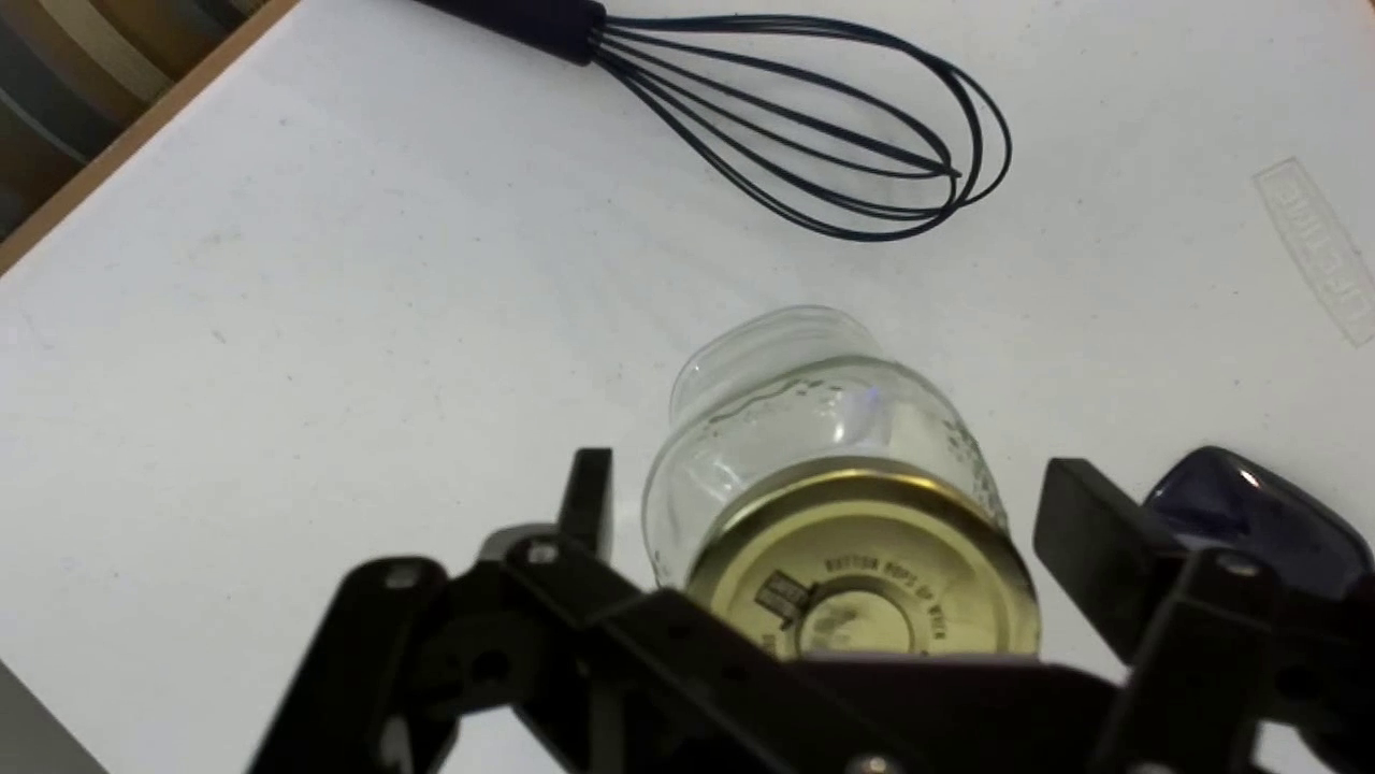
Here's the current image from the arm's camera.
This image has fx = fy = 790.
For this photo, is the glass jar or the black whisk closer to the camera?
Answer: The glass jar.
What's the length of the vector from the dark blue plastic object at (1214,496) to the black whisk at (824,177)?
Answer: Approx. 0.190 m.
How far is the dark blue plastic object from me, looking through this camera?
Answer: Approx. 0.298 m.
